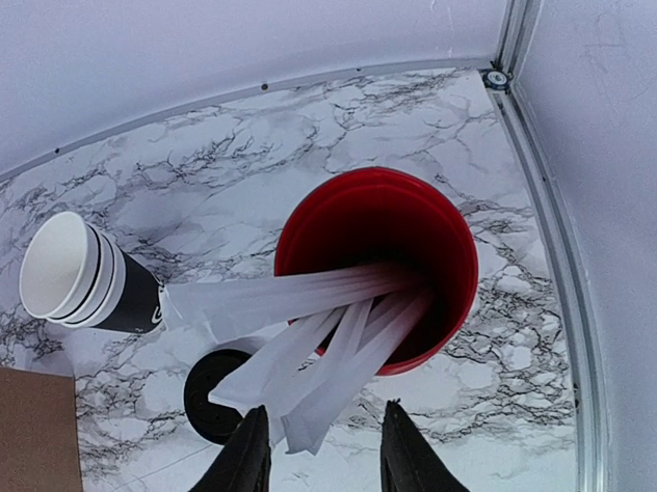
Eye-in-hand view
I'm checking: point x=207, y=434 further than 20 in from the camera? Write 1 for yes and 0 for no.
0

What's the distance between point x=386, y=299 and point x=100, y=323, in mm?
230 mm

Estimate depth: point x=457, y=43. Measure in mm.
405 mm

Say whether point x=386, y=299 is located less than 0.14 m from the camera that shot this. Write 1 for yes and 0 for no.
0

